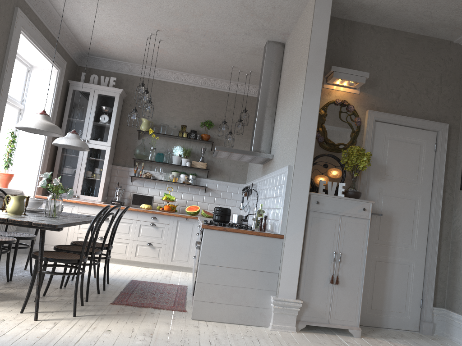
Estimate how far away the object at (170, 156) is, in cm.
700.0
